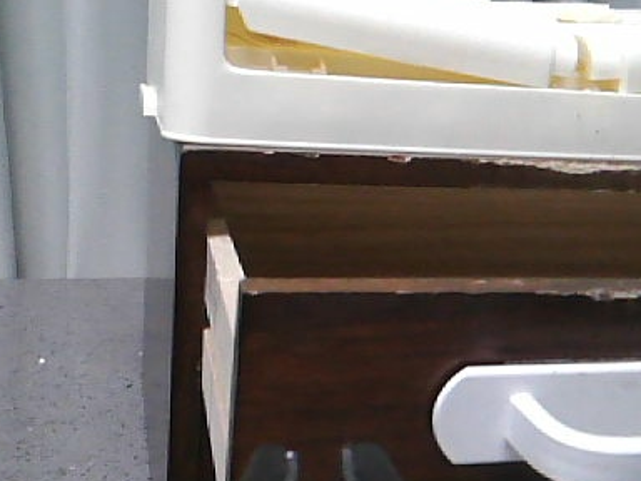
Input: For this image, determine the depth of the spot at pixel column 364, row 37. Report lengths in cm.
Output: 31.4 cm
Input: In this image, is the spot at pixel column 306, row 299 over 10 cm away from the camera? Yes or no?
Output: Yes
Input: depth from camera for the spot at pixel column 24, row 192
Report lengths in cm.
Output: 80.3 cm
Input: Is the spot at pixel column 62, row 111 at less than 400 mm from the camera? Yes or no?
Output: No
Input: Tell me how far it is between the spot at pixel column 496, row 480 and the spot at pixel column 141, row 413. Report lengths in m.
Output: 0.364 m
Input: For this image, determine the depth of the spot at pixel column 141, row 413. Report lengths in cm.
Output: 55.4 cm
